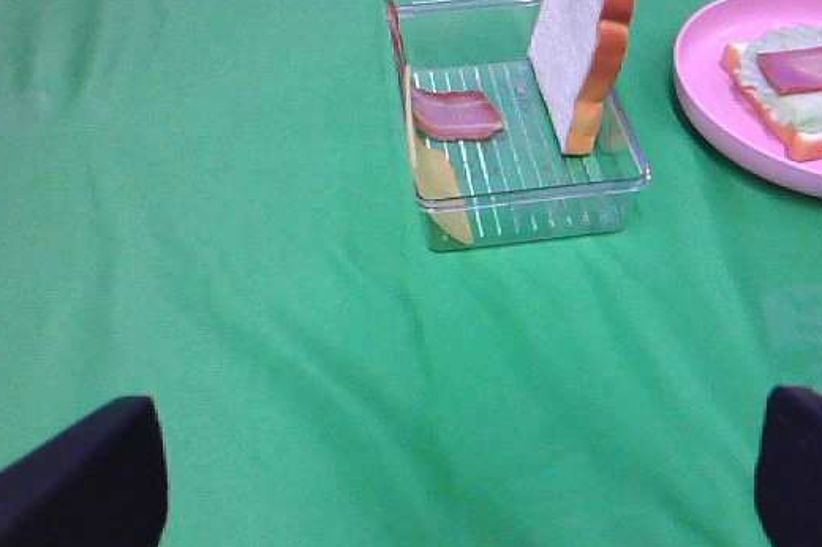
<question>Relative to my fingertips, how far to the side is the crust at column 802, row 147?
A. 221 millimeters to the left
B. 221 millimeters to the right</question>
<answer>B</answer>
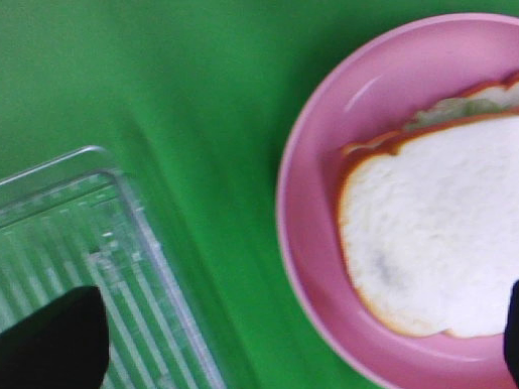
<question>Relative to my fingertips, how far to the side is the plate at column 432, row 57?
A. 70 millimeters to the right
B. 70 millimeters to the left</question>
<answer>A</answer>
